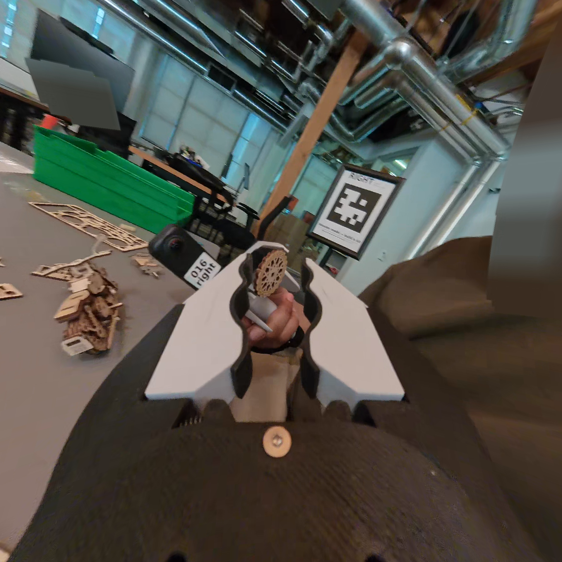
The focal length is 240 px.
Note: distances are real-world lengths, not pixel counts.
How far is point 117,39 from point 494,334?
25.523ft

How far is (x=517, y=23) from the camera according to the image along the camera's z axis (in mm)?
1556

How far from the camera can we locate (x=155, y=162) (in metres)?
1.566

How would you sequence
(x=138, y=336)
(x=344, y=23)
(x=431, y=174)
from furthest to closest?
(x=431, y=174), (x=344, y=23), (x=138, y=336)

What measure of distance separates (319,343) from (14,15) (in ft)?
26.461

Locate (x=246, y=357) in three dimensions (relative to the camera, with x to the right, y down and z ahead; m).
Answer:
(-0.011, 0.024, 0.074)

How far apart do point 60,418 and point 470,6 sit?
389.5cm

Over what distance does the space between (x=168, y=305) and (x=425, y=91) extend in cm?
289.6

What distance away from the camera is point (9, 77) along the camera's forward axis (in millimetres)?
3929

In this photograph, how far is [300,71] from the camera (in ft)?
11.907

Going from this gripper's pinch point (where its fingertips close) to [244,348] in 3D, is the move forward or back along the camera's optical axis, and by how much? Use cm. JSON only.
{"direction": "back", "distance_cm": 7.7}

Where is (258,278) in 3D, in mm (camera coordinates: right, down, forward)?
(-14, -2, 143)

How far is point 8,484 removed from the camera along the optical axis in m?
0.125

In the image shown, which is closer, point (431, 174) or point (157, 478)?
point (157, 478)

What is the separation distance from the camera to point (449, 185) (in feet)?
9.422

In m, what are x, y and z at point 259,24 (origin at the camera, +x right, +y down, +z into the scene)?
(-0.317, -3.733, 3.431)

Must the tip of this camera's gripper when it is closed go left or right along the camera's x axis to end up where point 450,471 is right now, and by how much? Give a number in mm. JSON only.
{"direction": "right", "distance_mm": 35}

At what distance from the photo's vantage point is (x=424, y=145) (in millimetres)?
2818

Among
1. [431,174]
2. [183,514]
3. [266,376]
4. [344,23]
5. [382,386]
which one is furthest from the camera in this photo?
[431,174]

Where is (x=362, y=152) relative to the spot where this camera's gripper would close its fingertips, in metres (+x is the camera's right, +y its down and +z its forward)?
(1.457, -2.274, 4.061)

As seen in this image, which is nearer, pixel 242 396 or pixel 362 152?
pixel 242 396

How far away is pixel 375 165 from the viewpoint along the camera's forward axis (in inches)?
150.92

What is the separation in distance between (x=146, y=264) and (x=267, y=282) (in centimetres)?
30.5

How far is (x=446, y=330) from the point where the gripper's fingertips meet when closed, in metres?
0.232

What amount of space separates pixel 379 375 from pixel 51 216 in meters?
0.540

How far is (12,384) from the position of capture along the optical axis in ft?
0.537

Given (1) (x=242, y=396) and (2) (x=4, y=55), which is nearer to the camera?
(1) (x=242, y=396)
